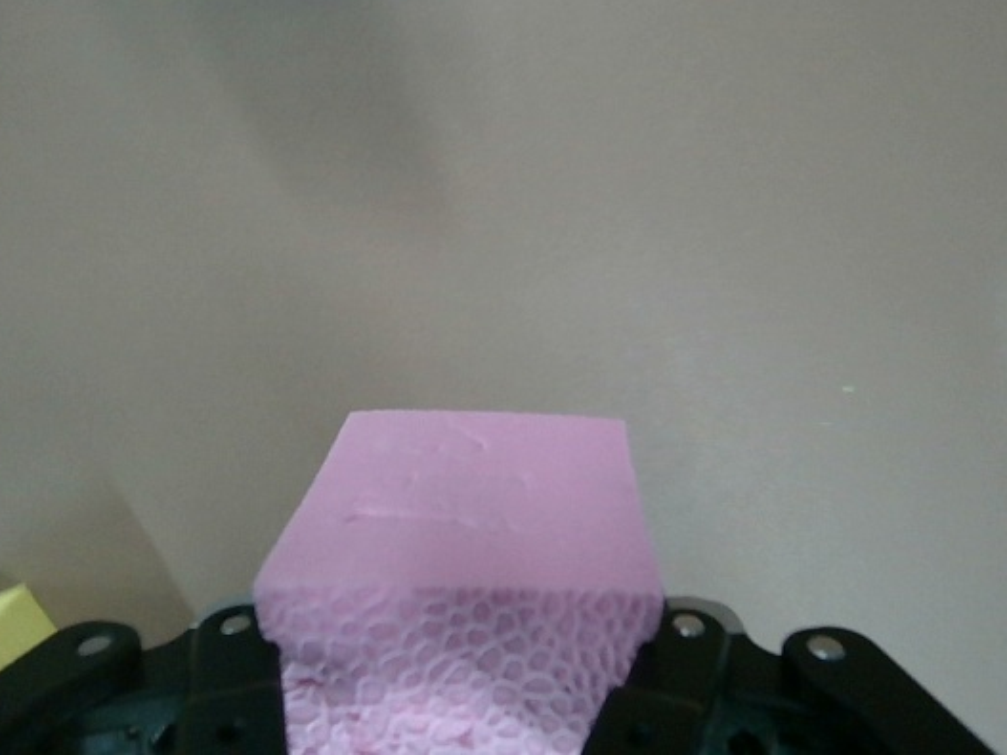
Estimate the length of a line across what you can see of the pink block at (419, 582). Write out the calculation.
Actual span: about 5.9 cm
Edges: (257, 582), (660, 582)
Apparent span = 660 - 257 = 403 px
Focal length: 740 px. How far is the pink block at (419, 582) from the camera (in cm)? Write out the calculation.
Distance from the camera = focal length * actual span / apparent span = 740 * 5.9 / 403 = 10.8 cm
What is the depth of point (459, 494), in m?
0.13
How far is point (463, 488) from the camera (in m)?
0.13
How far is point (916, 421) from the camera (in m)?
0.39
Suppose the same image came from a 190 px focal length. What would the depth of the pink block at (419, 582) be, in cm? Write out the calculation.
Distance from the camera = focal length * actual span / apparent span = 190 * 5.9 / 403 = 2.8 cm
